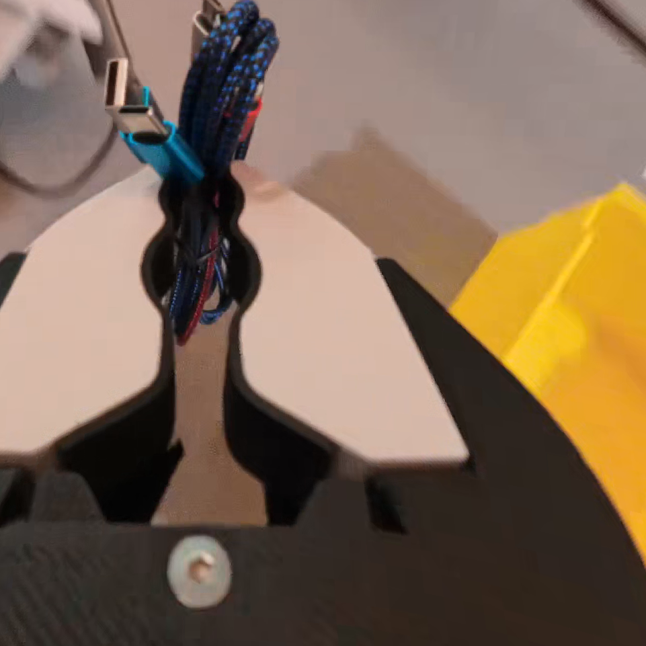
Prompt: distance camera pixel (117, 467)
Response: 7.4 centimeters.

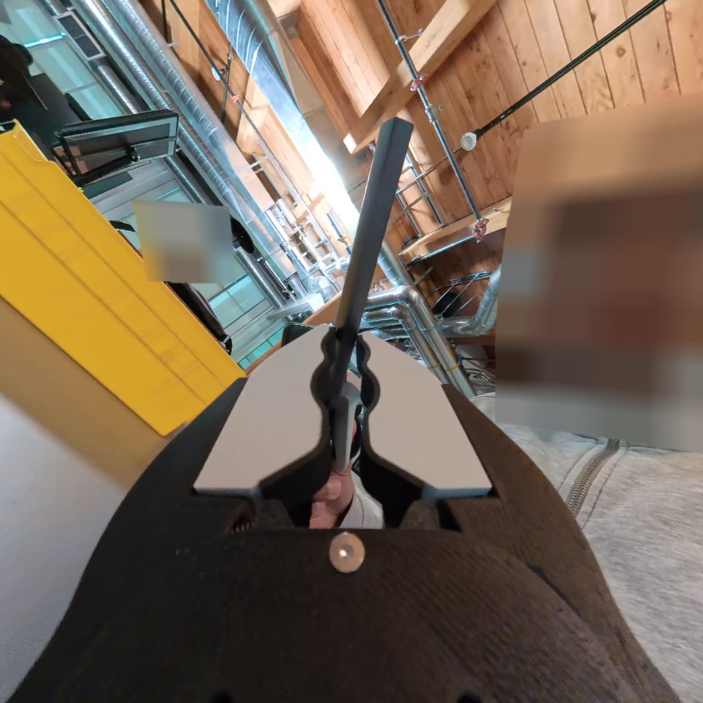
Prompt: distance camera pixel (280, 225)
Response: 462.4 centimeters.

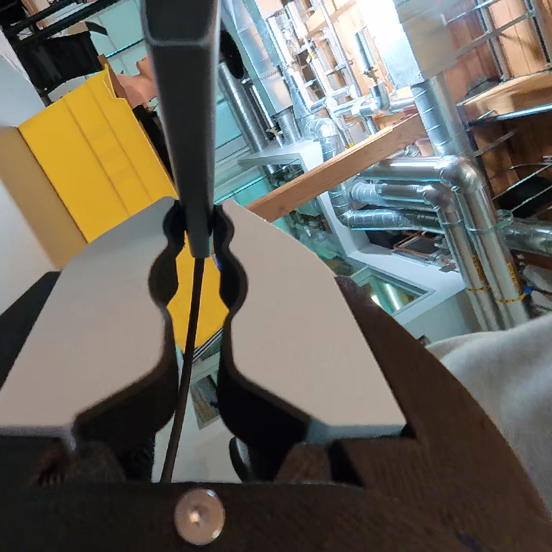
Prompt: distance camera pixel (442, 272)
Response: 388.7 centimeters.

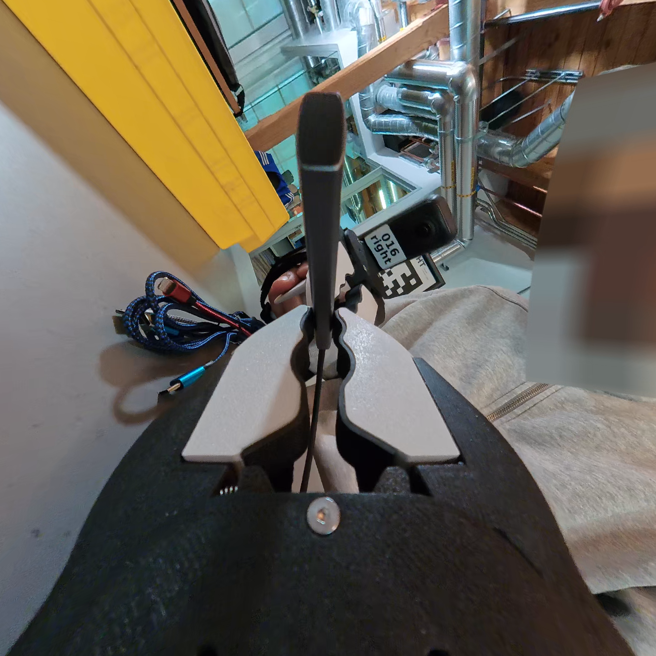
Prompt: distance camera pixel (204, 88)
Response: 25.2 centimeters.

